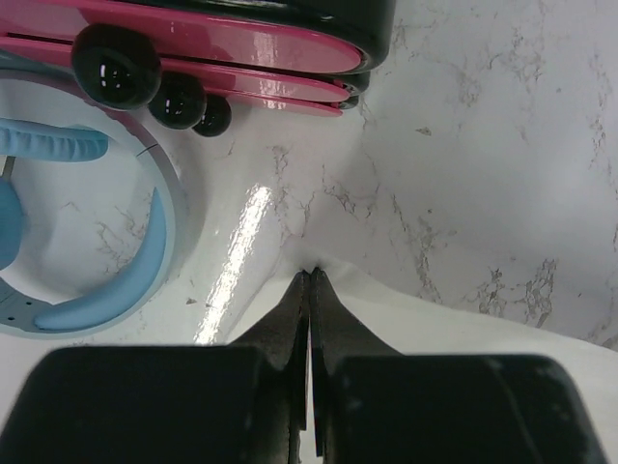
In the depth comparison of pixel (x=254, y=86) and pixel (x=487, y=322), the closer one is pixel (x=254, y=86).
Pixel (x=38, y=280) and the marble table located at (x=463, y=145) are 36.8 cm apart.
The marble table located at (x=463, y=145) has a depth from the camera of 29.2 cm.
